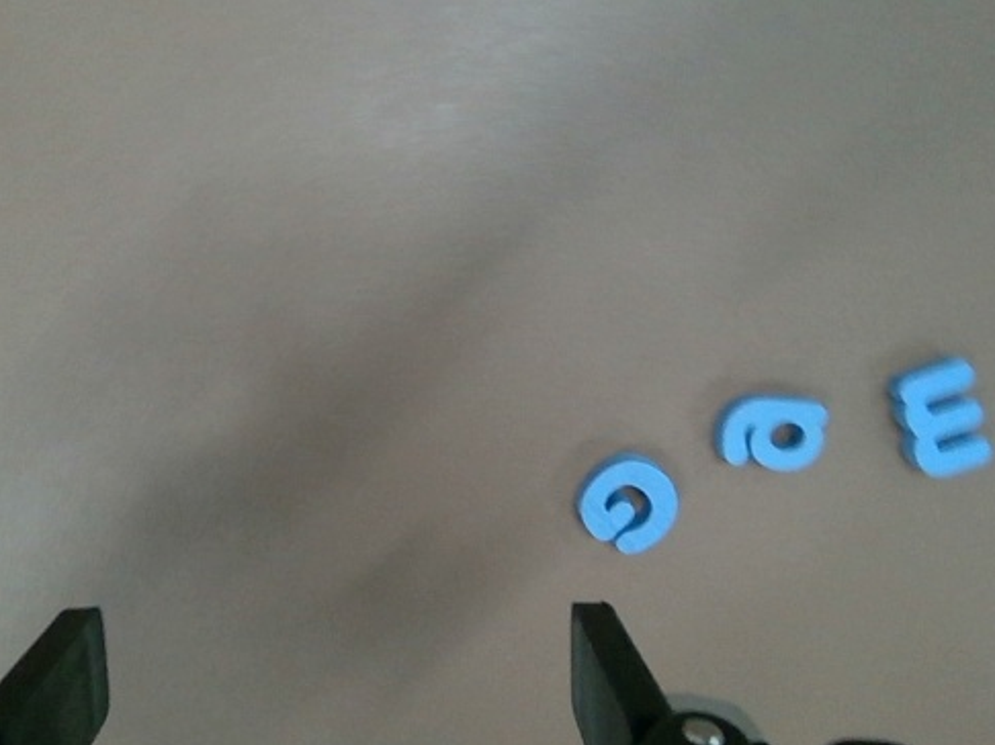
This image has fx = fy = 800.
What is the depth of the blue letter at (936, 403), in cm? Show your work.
Real size ≈ 3.8 cm
Opposite edges: (927, 365), (953, 474)
Size in the image = √((953 − 927)² + (474 − 365)²) = 112 px
Depth = focal length × real size / size in the image = 800 × 3.8 / 112 = 27.1 cm
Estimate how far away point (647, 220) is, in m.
0.253
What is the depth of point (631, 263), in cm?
25.5
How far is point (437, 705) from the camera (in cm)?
28.6
